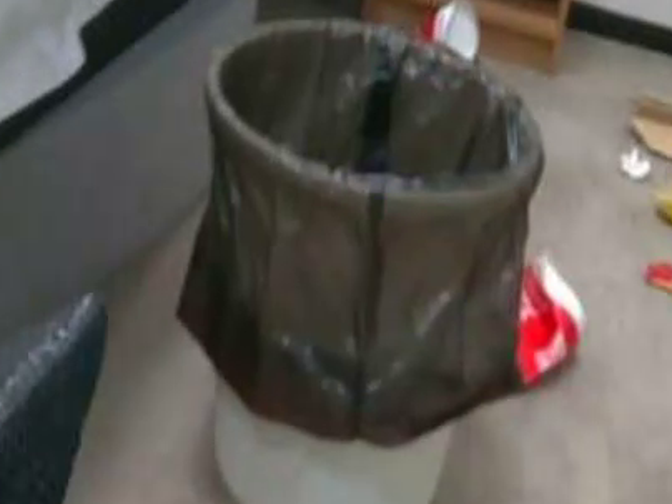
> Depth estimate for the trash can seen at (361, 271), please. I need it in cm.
Roughly 51.8 cm from the viewpoint.
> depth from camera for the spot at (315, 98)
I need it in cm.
About 70.3 cm.
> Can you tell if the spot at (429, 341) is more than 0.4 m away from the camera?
Yes
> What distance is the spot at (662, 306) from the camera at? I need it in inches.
Approximately 39.7 in.
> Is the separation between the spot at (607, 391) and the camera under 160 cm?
Yes
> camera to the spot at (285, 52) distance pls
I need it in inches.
Maybe 26.6 in.
